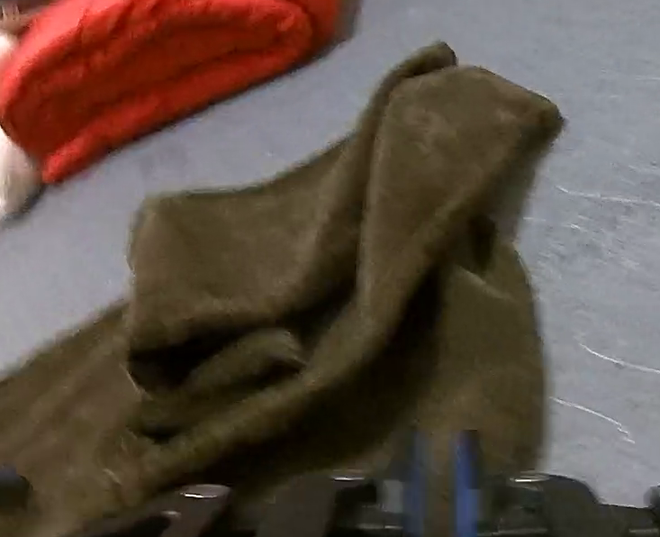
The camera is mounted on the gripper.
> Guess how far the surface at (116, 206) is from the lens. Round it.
Somewhere near 34 inches.
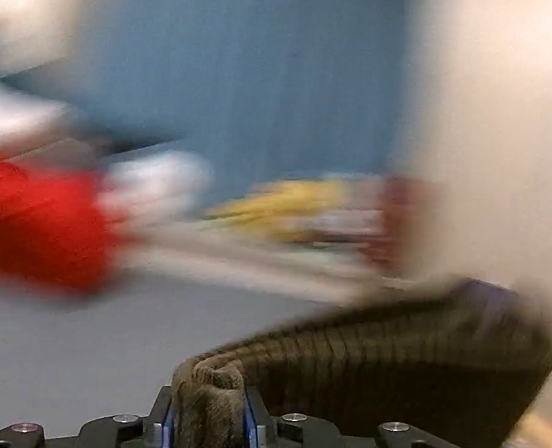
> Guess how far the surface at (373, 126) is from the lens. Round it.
Somewhere near 87 inches.
